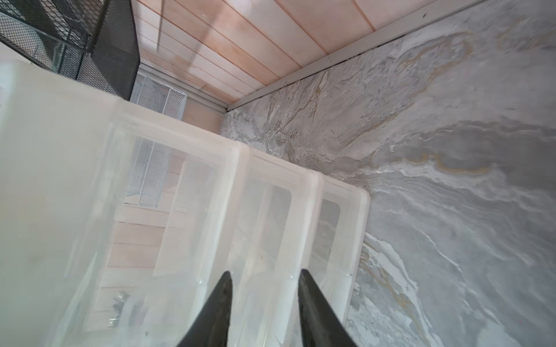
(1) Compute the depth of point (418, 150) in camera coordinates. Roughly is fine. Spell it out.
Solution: sixteen centimetres
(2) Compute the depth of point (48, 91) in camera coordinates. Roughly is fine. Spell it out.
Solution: eight centimetres
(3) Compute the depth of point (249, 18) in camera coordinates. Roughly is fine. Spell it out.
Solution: thirty-two centimetres
